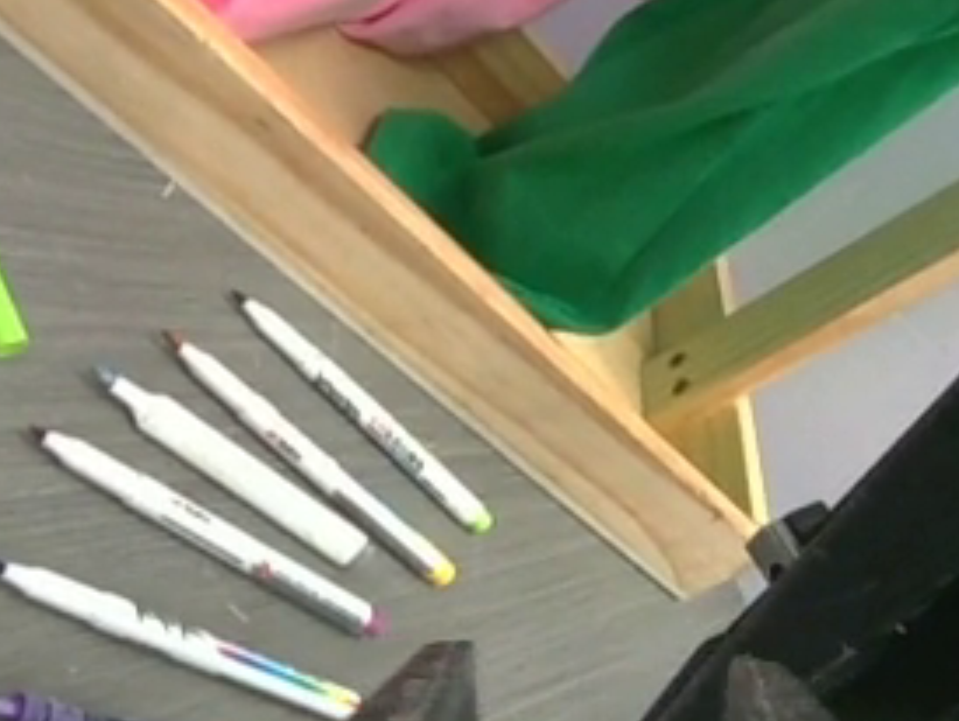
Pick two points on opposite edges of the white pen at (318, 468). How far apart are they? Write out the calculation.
Physical size ≈ 13.4 cm
Opposite edges: (165, 335), (450, 583)
Apparent size = √((450 − 165)² + (583 − 335)²) = 378 px
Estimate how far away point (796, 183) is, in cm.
51.1
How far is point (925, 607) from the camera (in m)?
0.20
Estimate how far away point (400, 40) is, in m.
0.63
